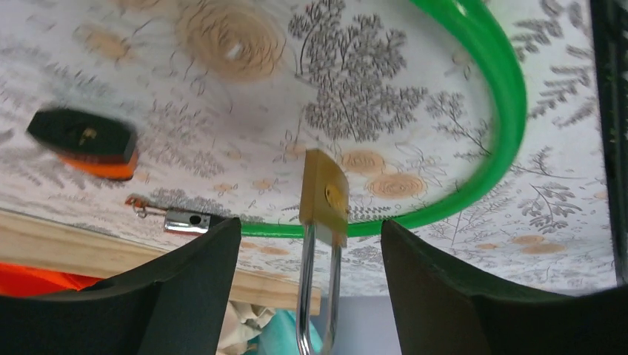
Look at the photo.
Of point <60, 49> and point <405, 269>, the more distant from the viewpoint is point <60, 49>.
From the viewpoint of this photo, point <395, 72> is 132 mm away.
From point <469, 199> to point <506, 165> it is 47 mm.
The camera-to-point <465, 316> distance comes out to 65 mm.
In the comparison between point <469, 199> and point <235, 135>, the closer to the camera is point <235, 135>.
